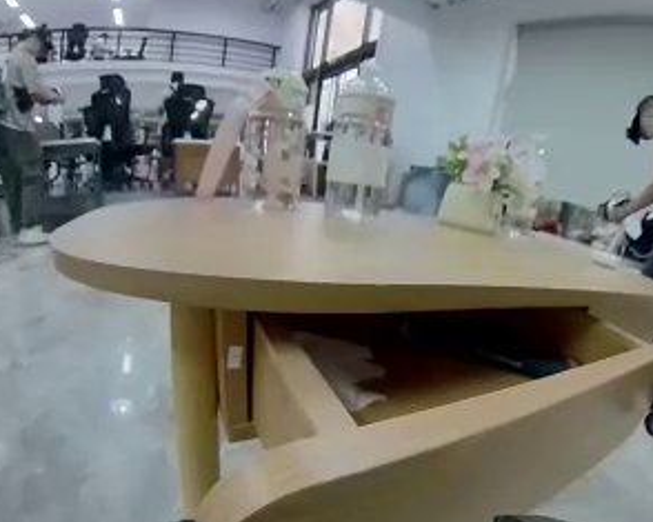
**Compute the depth of the point at 511,243 in camera coordinates.**
About 0.51 metres.

**Which of the point at 574,94 and the point at 216,156 is at the front, depth-wise?**
The point at 216,156.

**I want to know how far the point at 38,285 is from the camera.**
About 1.39 metres.

**How much deeper does the point at 132,181 sit in the image than the point at 412,356?**
About 3.43 metres.

